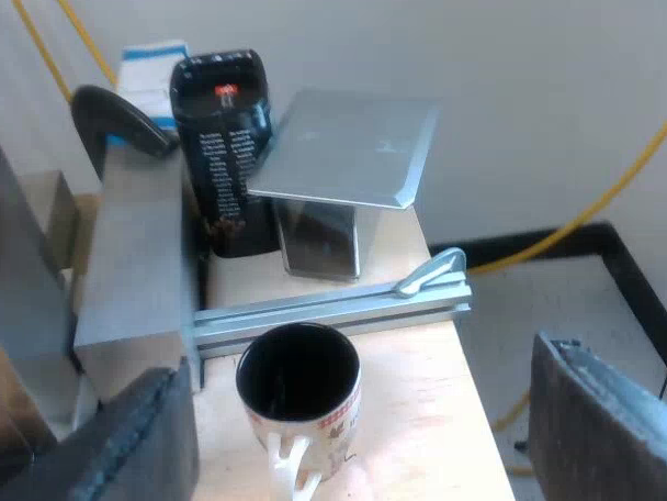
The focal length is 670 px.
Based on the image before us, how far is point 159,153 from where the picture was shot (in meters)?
0.674

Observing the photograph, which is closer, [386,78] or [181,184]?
[181,184]

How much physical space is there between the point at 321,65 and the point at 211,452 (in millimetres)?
800

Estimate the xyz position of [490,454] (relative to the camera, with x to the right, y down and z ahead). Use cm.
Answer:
(11.7, 15.1, 49.3)

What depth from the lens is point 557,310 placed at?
5.198 feet

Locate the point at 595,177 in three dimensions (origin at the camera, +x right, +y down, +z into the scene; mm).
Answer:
(555, -155, 1424)

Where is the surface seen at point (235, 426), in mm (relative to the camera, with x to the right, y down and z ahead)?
(-77, 139, 528)

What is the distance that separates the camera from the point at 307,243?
62.3 centimetres

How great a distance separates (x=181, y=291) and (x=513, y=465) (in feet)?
3.166

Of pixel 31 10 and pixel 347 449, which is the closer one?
pixel 347 449

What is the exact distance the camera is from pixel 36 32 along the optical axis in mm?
1085

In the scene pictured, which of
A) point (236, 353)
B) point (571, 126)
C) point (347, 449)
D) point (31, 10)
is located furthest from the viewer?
point (571, 126)

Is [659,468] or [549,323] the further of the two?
[549,323]

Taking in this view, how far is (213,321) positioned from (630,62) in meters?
1.010

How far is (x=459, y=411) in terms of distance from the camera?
522 millimetres

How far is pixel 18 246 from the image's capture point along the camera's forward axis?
0.458 metres

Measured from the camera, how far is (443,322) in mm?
590

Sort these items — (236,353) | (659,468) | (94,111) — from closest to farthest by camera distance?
(659,468), (236,353), (94,111)

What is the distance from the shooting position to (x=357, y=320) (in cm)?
57.6

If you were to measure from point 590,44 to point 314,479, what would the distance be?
102.1 centimetres

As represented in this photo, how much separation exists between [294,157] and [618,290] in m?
1.266

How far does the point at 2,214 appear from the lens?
1.461 ft

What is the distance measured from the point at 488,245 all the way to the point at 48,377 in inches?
49.27
